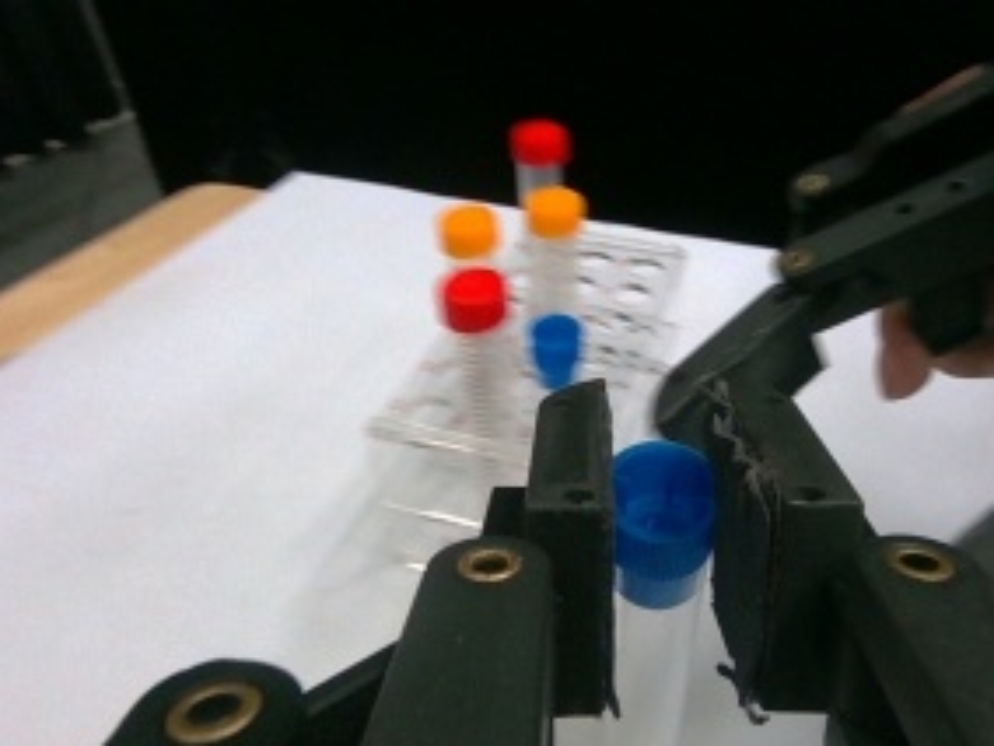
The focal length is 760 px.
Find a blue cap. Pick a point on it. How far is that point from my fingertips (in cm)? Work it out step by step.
Where the fingertips would meet: at (652, 472), depth ≈ 11.4 cm
Blue cap: at (663, 471), depth ≈ 8.8 cm
Forward = object depth - fingertip depth = 8.8 - 11.4 = -2.6 cm
Right of the fingertips ≈ -0.1 cm
Down from the fingertips ≈ -0.2 cm
Total distance = √(forward² + right² + down²) = √((-2.6)² + (-0.1)² + (-0.2)²) = 2.6 cm
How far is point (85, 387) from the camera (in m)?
0.39
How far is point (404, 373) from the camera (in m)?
0.40
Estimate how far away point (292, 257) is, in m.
0.48
